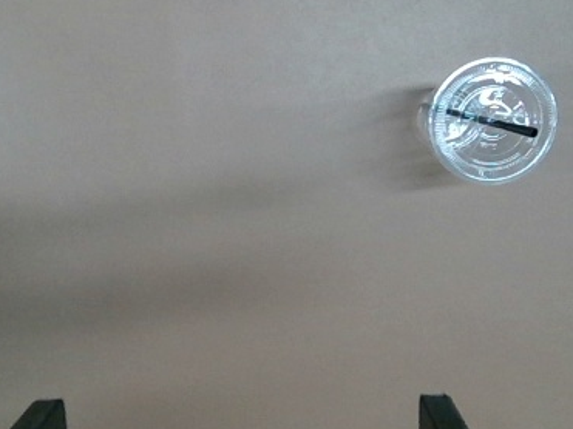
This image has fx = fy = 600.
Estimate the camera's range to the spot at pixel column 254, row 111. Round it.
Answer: 60 centimeters, roughly.
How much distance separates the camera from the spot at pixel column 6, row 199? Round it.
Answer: Its depth is about 62 centimeters.
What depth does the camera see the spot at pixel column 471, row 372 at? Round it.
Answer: Roughly 64 centimeters.
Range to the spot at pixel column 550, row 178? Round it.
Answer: Around 60 centimeters.
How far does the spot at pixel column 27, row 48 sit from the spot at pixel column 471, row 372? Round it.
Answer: Around 57 centimeters.
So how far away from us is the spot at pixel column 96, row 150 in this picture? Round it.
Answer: Maybe 61 centimeters.
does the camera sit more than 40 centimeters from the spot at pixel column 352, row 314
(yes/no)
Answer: yes
